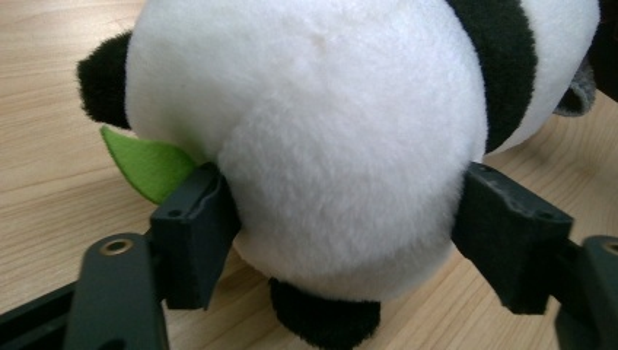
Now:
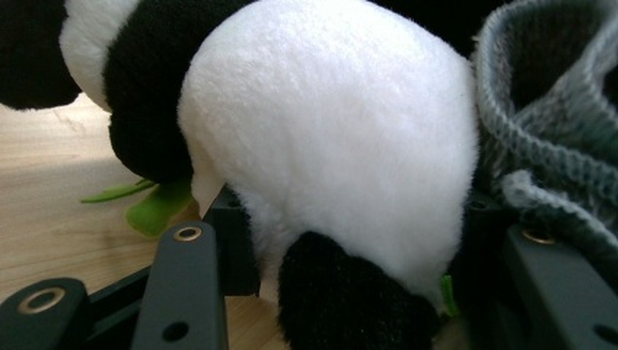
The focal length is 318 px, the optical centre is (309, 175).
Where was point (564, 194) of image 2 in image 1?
moved
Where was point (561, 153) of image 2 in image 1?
moved
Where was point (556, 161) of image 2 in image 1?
moved
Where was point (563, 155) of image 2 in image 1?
moved
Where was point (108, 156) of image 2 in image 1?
hidden
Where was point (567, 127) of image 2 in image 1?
moved
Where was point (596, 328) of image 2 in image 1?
on the gripper
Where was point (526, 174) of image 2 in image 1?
moved
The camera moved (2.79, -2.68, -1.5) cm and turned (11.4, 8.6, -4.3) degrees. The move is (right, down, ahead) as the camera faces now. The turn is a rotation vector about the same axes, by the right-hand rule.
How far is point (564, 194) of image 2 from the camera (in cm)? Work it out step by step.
Match in image 1: it moved, so can't triangulate
Estimated depth ~ 8.0 cm
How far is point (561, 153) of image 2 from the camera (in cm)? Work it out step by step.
Match in image 1: it moved, so can't triangulate
Estimated depth ~ 7.9 cm
